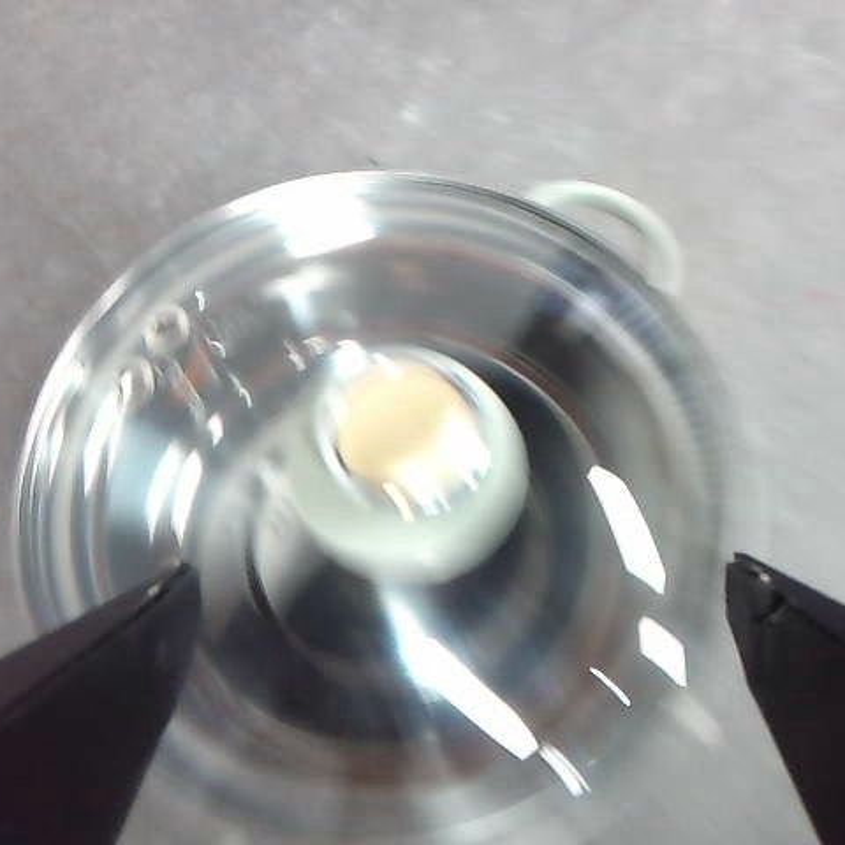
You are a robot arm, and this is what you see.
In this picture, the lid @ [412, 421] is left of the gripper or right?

left

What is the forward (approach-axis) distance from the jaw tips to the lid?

9.2 cm

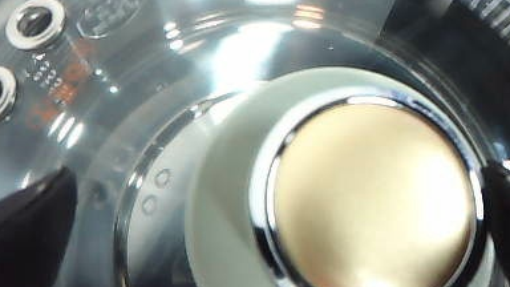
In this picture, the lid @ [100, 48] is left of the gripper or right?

left

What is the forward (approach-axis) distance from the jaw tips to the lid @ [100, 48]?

7.7 cm

